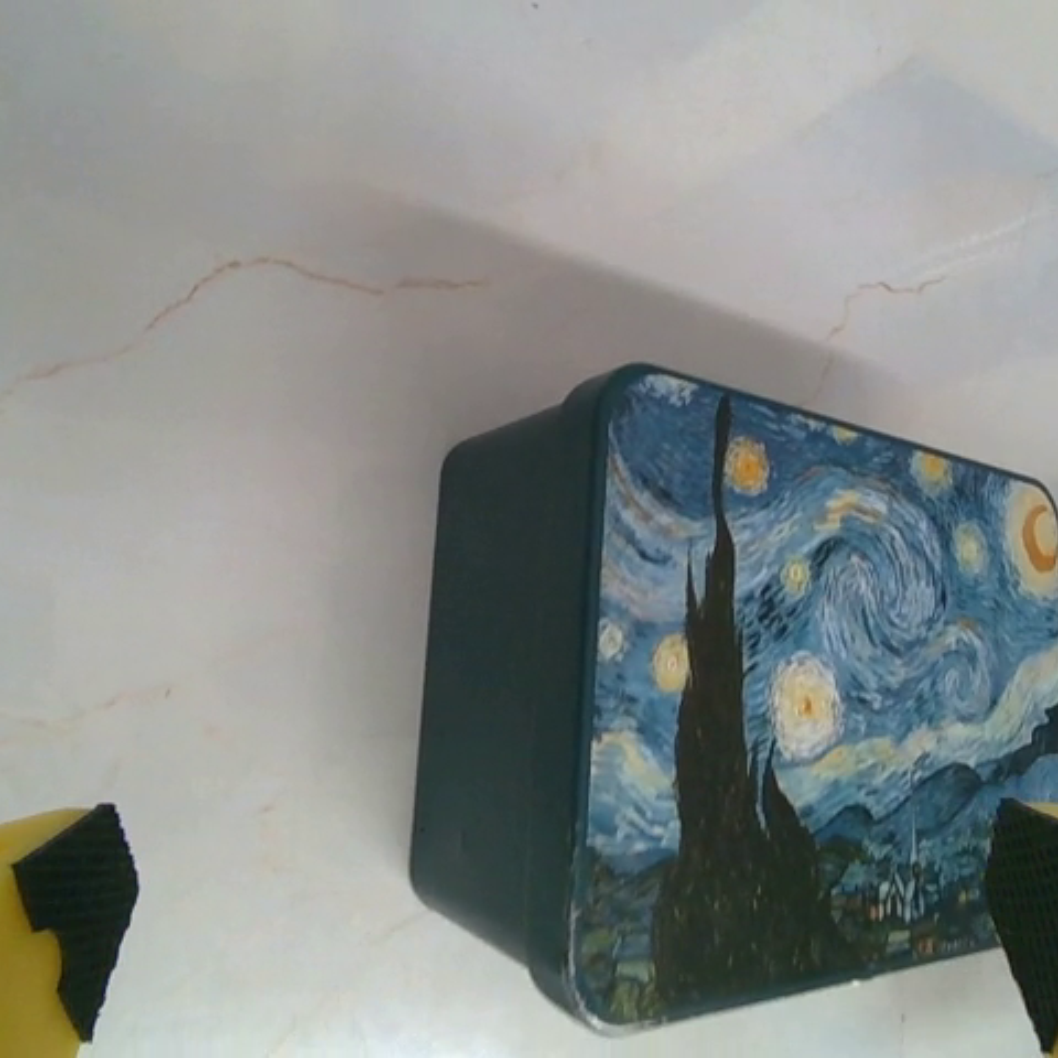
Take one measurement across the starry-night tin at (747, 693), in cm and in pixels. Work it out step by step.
Actual size ≈ 12.6 cm
Edges: (723, 1006), (770, 402)
Size in the image = sqrt((770 - 723)^2 + (1006 - 402)^2) = 606 px
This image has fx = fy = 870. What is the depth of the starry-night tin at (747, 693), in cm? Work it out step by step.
Distance from the camera = focal length * actual size / size in the image = 870 * 12.6 / 606 = 18.1 cm
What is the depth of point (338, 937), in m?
0.206
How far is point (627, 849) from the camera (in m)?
0.163
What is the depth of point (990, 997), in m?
0.343
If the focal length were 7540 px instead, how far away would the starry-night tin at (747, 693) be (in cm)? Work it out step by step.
Distance from the camera = focal length * actual size / size in the image = 7540 * 12.6 / 606 = 156.8 cm
